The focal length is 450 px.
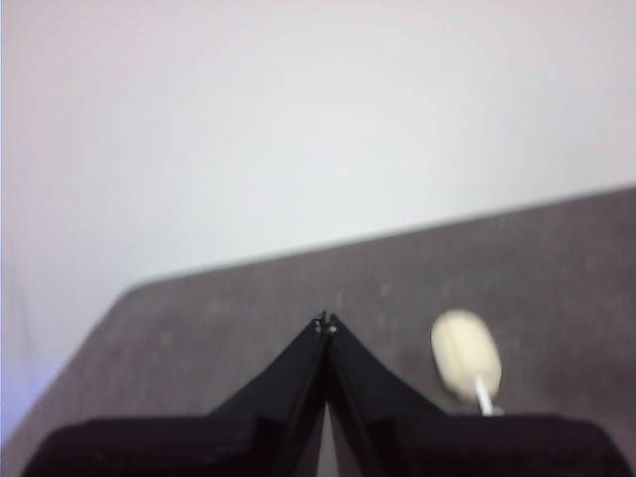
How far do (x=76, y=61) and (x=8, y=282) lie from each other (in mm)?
419

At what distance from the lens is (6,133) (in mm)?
727

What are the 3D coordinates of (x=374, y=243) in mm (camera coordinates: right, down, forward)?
(83, 8, 768)

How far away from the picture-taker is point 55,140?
2.406ft

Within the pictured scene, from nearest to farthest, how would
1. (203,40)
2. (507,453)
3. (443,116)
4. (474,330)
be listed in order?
(507,453) < (474,330) < (203,40) < (443,116)

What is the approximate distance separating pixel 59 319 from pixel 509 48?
90.9cm

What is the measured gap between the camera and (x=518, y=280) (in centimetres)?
57.9

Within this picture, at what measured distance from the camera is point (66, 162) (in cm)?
74.5

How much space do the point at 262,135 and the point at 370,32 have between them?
22.8 centimetres

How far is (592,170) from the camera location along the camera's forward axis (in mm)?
771

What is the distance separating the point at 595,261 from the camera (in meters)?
0.58

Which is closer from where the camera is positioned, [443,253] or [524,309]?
[524,309]

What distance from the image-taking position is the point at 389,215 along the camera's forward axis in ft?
2.58

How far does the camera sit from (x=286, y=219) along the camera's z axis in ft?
2.57

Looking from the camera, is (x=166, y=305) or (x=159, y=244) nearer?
(x=166, y=305)

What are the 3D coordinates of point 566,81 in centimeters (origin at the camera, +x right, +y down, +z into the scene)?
(38.0, -24.8, 71.5)

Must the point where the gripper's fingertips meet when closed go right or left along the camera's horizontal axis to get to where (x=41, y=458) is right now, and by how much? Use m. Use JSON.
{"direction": "left", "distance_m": 0.033}

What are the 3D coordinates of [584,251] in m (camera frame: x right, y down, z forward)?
(0.349, 0.017, 0.611)

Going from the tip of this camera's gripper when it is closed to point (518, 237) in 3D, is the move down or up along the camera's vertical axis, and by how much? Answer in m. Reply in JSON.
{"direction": "up", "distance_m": 0.030}

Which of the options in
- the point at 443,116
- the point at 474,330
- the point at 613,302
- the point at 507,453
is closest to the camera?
the point at 507,453

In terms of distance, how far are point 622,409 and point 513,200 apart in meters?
0.47

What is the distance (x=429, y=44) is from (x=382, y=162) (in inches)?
7.53

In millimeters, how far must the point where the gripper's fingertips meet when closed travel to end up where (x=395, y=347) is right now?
390

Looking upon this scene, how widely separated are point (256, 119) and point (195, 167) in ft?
0.43

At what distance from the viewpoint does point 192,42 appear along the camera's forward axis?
0.69m

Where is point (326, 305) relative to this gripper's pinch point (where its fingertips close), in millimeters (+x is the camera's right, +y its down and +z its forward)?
(1, 64, 482)
